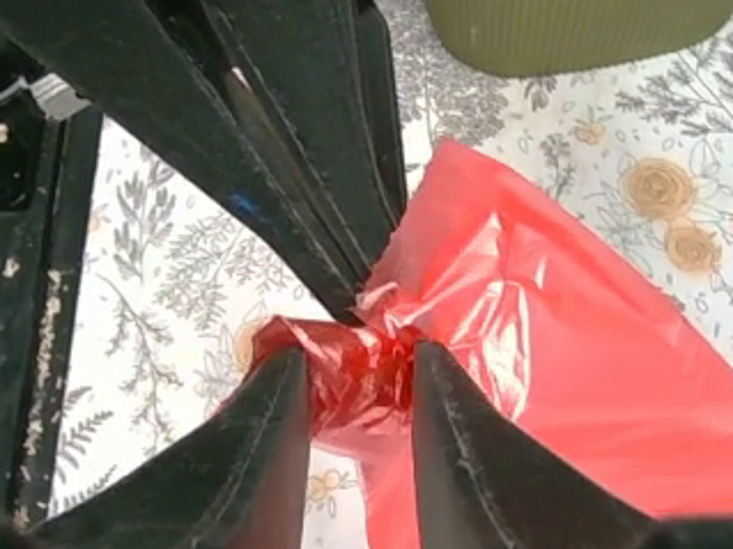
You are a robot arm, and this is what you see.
How far is the point at (x=267, y=410) from me, looking through this camera?
1) 18 mm
2) 33 mm
3) 113 mm
4) 61 mm
-> 3) 113 mm
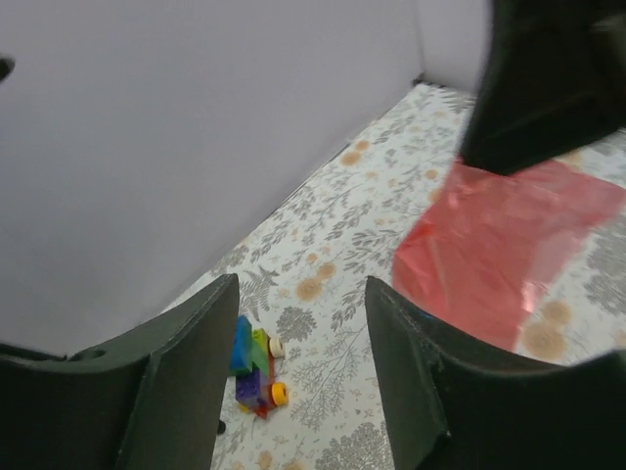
How far is the point at (x=469, y=133) from me, looking through this camera?
1) 66 mm
2) 201 mm
3) 38 mm
4) 115 mm
-> 2) 201 mm
